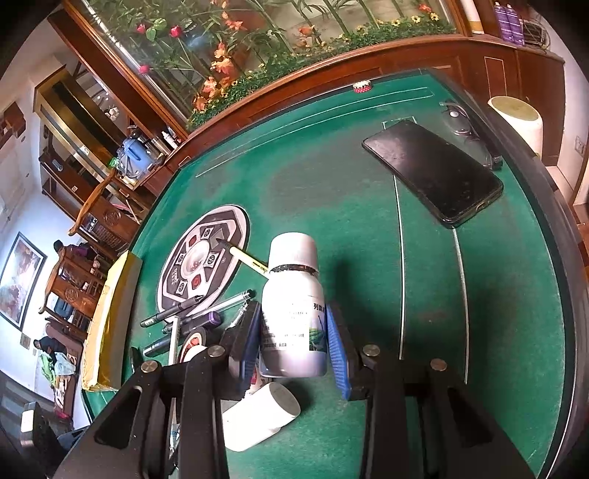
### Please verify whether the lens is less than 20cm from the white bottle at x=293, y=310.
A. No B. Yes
B.

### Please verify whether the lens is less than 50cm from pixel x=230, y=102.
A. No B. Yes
A.

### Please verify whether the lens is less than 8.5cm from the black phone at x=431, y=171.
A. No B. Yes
A.

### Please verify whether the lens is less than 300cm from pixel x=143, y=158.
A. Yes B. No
A.

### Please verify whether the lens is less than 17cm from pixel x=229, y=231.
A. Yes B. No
B.

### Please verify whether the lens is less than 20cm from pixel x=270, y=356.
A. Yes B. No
A.

